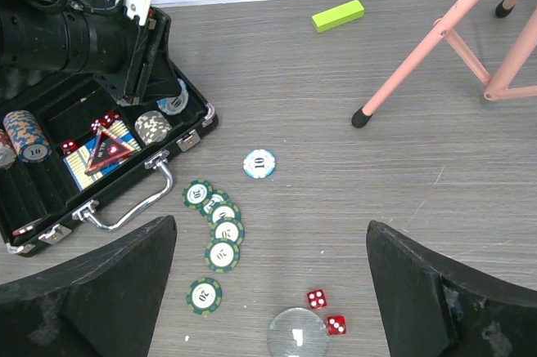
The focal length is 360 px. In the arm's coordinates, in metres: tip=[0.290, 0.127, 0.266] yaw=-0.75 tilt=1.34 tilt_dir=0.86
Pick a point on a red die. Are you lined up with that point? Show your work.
Red die: at (315, 296)
Spot straight below the gripper: (309, 308)
Error right in the image ≈ 0.007 m
Error up in the image ≈ 0.012 m
Image right, in the arm's axes = (cos(yaw), sin(yaw)) = (cos(-0.75), sin(-0.75)) = (0.732, -0.682)
Image up, in the arm's axes = (-sin(yaw), cos(yaw)) = (0.682, 0.732)
Move = error right · image right + error up · image up = 0.007 · (0.732, -0.682) + 0.012 · (0.682, 0.732) = (0.013, 0.004) m
Goal = tip + move = (0.290, 0.127) + (0.013, 0.004) = (0.303, 0.131) m
Distance to move = √(0.013² + 0.004²) = 0.014 m
Lined up (within 0.02 m)? 0.014 < 0.02, so yes
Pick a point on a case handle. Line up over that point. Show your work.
Case handle: at (83, 214)
Spot straight below the gripper: (309, 308)
Error right in the image ≈ -0.263 m
Error up in the image ≈ 0.105 m
Image right, in the arm's axes = (cos(yaw), sin(yaw)) = (cos(-0.75), sin(-0.75)) = (0.732, -0.682)
Image up, in the arm's axes = (-sin(yaw), cos(yaw)) = (0.682, 0.732)
Move = error right · image right + error up · image up = -0.263 · (0.732, -0.682) + 0.105 · (0.682, 0.732) = (-0.121, 0.256) m
Goal = tip + move = (0.290, 0.127) + (-0.121, 0.256) = (0.169, 0.383) m
Distance to move = √((-0.121)² + 0.256²) = 0.283 m
Lined up to begin with (within 0.02 m)? 0.283 ≥ 0.02, so no
